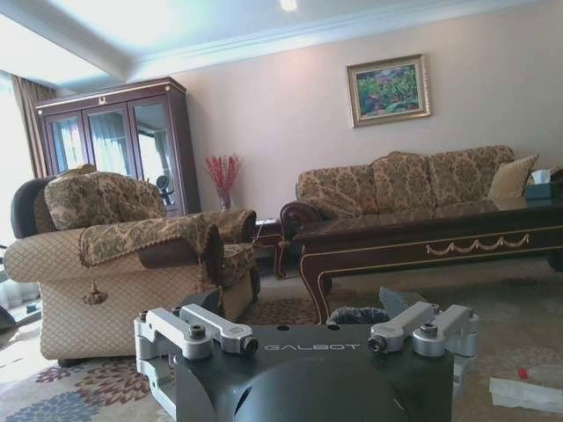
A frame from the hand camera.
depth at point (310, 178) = 3.465 m
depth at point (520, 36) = 3.399 m
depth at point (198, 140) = 3.890 m
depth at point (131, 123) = 3.539 m
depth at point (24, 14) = 2.676 m
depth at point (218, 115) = 3.846 m
